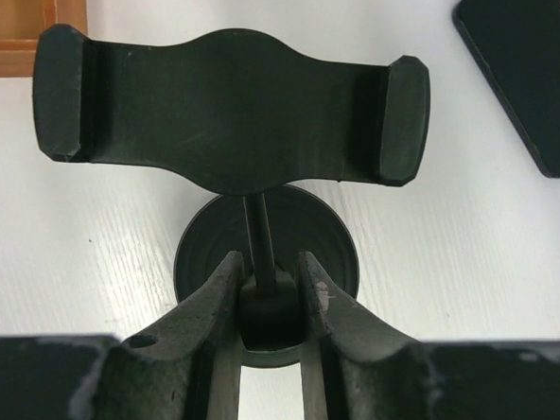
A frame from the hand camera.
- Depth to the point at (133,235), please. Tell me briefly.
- Roughly 26.9 cm from the viewpoint.
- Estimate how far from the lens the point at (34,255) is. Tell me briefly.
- The point at (34,255) sits about 26.2 cm away.
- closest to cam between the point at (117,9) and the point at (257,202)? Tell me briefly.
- The point at (257,202) is closer to the camera.
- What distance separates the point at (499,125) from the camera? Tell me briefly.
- Somewhere near 29.3 cm.
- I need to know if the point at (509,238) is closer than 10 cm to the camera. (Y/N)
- N
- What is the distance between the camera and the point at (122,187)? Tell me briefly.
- 26.6 cm from the camera.
